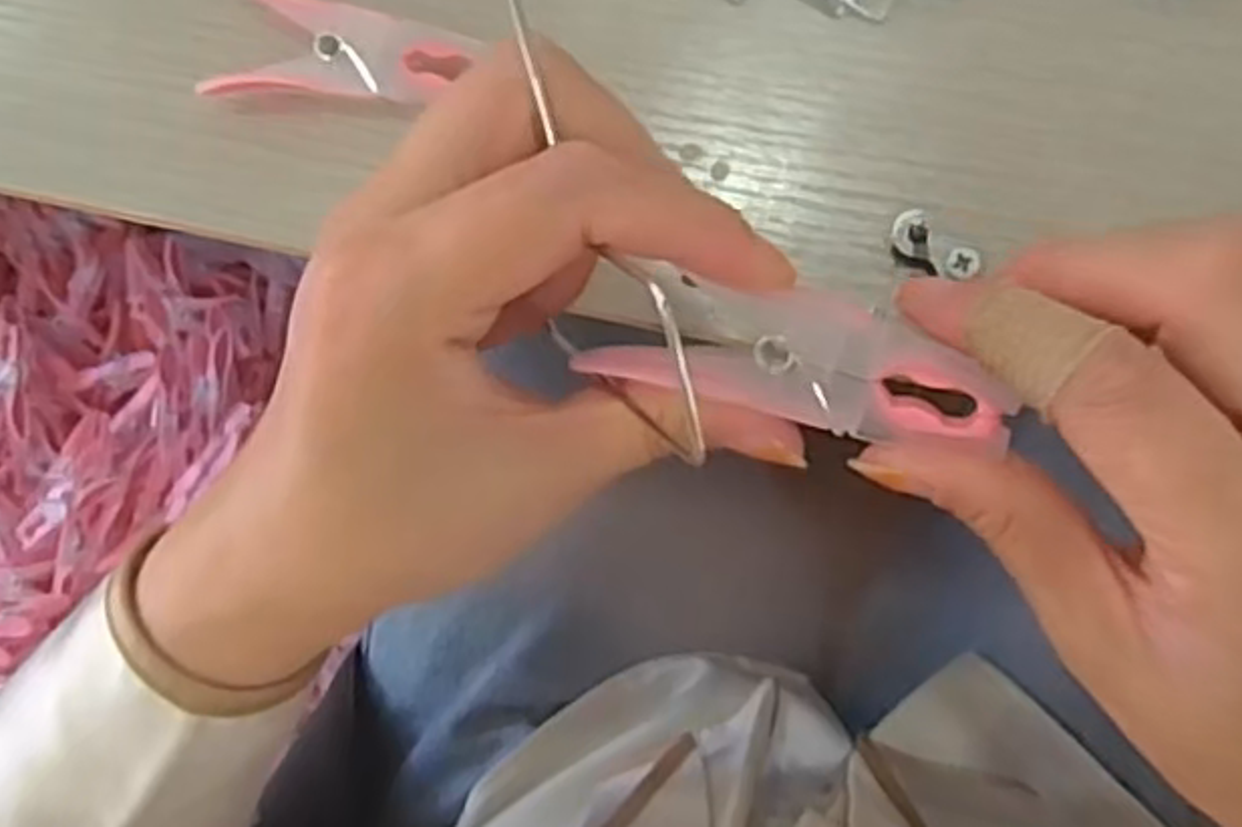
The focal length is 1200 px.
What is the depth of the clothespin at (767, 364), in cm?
21.7
